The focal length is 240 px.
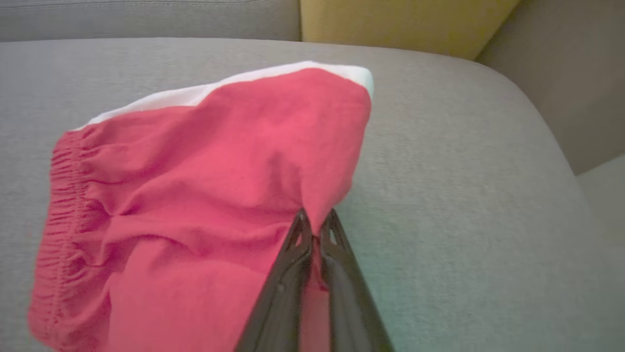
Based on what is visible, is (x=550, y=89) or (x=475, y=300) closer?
(x=475, y=300)

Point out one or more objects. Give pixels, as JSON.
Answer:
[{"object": "garment", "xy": [195, 186]}]

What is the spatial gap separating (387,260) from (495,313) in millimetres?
88

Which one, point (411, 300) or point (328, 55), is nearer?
point (411, 300)

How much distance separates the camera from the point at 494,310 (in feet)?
0.561

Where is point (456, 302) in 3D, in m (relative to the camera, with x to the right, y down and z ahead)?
(0.103, 0.077, 0.170)

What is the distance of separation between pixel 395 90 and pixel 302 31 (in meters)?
0.264

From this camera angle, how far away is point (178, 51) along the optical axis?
0.251 m

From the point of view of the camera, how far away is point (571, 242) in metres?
0.207

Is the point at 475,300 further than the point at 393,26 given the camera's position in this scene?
No

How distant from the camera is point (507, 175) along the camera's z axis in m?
0.226

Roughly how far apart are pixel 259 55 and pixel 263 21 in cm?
18.5

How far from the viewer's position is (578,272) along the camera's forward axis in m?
0.196

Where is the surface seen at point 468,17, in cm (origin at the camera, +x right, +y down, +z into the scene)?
(22.6, -25.9, 33.6)

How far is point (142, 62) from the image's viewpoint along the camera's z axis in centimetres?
23.6

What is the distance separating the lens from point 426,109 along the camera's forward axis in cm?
25.0

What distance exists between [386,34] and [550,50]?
22.5cm

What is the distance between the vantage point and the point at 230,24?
37.4cm
